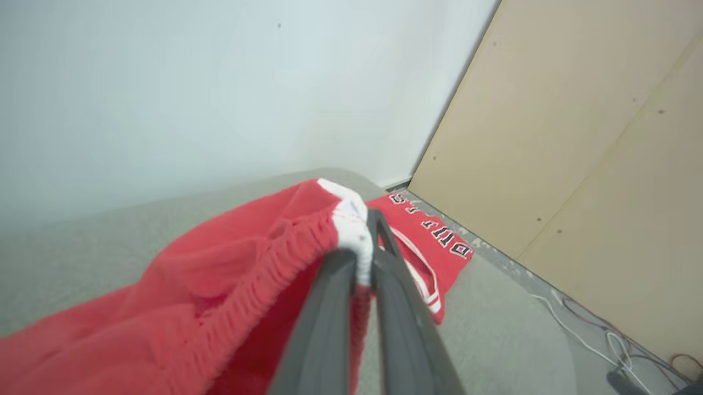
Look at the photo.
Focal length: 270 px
[INFO] true distance pixel (513, 105) to the tan board panel at pixel (576, 137): 231 millimeters.
[INFO] the tan board panel at pixel (576, 137) z-depth: 842 millimeters.
[INFO] true distance pixel (110, 84) to pixel (55, 159): 123 millimeters.
[INFO] depth reading for pixel (55, 159): 329 millimeters.
[INFO] pixel (513, 105) camera range: 950 millimeters.
[INFO] less depth (pixel (606, 99) vs pixel (110, 84)): Pixel (110, 84).
[INFO] dist pixel (173, 226) to pixel (606, 99): 1132 millimeters.
[INFO] pixel (203, 215) z-depth: 310 millimeters.
